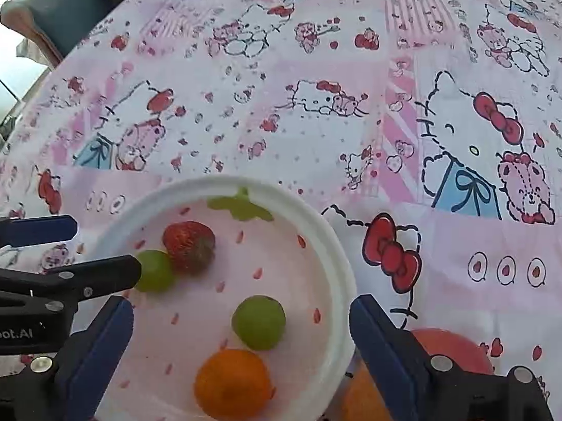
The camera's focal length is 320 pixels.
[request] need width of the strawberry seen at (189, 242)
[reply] 3.6 cm.
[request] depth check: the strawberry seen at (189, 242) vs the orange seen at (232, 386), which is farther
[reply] The strawberry.
